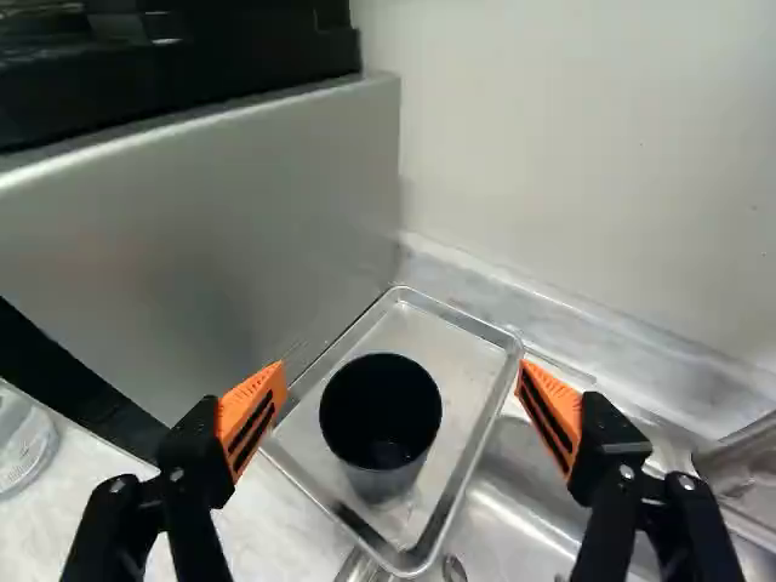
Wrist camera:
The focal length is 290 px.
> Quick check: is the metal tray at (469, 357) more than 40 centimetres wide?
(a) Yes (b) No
b
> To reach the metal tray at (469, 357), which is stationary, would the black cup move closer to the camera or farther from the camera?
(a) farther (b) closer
a
